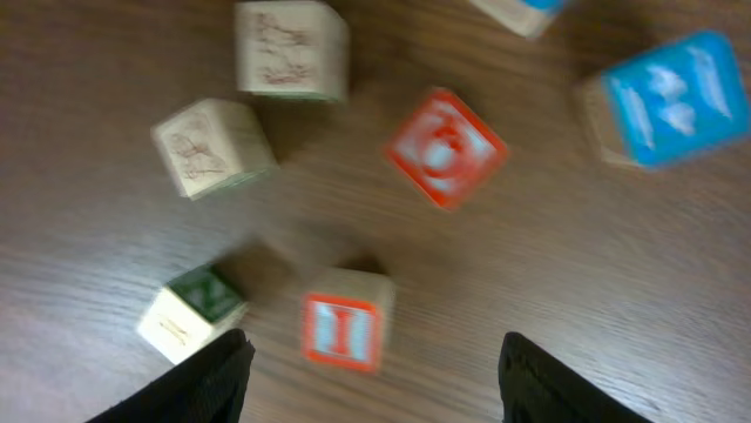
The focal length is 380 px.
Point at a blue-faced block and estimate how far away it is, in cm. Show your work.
Pixel: (663, 96)
Opposite edges: (646, 50), (686, 158)
Size in pixels = sqrt((686 - 646)**2 + (158 - 50)**2) = 115 px
Real size ~ 3.5 cm
Distance = focal length * real size / size in pixels = 380 * 3.5 / 115 = 11.6 cm
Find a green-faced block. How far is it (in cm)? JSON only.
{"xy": [191, 311], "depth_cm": 16.6}
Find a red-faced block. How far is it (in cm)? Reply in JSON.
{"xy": [444, 148], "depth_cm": 13.1}
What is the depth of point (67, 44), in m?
0.190
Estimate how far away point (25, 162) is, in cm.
21.0
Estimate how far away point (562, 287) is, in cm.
15.9
